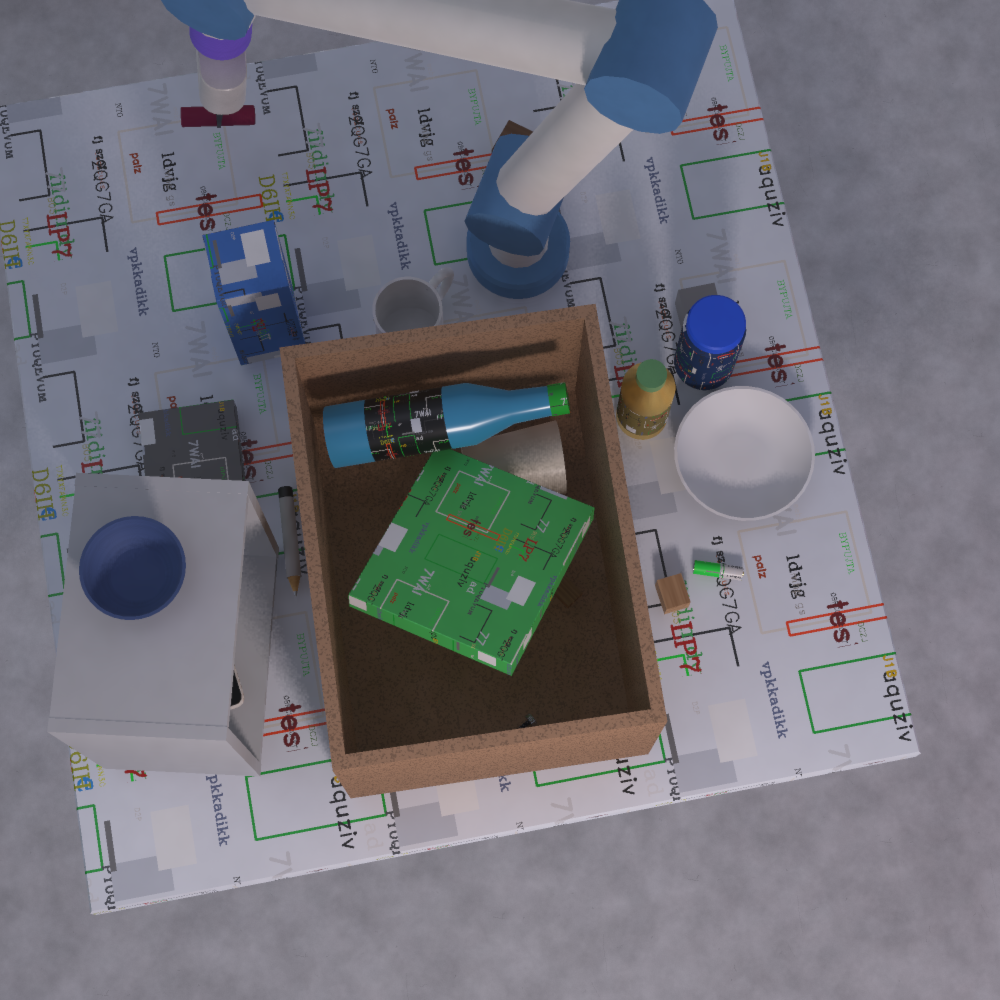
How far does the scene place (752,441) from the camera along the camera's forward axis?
200.4cm

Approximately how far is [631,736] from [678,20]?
64.7 centimetres

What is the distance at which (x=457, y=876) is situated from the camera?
2.576 meters

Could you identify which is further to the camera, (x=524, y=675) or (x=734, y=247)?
(x=734, y=247)

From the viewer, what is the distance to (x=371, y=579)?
1778 millimetres

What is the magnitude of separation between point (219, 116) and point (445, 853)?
1.083m

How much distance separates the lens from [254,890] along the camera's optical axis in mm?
2571

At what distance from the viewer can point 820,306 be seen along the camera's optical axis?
279.0 centimetres

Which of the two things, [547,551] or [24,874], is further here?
[24,874]

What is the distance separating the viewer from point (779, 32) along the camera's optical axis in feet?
9.532

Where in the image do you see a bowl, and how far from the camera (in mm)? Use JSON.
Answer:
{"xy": [132, 568], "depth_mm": 1707}

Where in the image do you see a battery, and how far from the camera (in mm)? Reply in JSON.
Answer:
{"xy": [718, 570], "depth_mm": 1958}

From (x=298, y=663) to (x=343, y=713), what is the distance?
18.9cm

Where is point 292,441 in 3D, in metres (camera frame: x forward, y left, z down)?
(1.777, 0.192, -0.054)

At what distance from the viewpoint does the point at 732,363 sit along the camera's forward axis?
1.961 meters

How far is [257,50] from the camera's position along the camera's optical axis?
2.895 metres

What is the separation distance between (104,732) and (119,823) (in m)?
0.261

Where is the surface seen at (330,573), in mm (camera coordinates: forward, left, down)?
(1891, 167, 72)

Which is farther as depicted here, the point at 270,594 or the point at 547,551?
the point at 270,594
